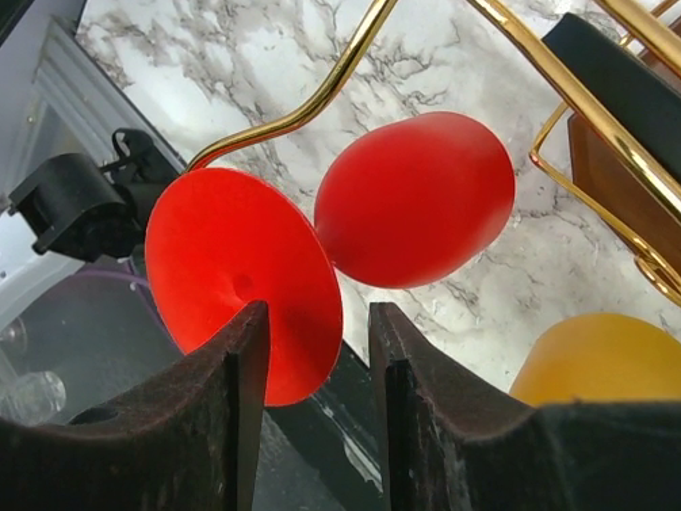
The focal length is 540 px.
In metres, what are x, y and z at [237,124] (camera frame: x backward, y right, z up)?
(-0.498, -0.096, 0.123)

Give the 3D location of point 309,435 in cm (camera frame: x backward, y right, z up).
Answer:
(-50.9, -2.9, -17.1)

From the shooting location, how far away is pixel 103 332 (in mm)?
674

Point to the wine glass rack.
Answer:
(354, 45)

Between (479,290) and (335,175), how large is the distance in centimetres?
20.3

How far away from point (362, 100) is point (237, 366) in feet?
1.168

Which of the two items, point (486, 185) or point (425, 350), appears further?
point (486, 185)

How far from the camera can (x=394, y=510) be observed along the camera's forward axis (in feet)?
0.300

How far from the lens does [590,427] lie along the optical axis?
1.34 inches

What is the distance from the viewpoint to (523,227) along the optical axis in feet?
1.215

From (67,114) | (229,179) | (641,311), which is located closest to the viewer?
(229,179)

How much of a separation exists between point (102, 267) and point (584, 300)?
1.770ft

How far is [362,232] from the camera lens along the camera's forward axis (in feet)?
0.727

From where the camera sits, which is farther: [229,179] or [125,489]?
[229,179]

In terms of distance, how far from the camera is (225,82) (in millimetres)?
498

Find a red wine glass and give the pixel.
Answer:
(416, 216)

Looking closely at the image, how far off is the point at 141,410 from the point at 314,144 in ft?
1.300

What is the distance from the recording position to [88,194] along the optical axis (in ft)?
1.454

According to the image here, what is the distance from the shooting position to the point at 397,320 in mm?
125
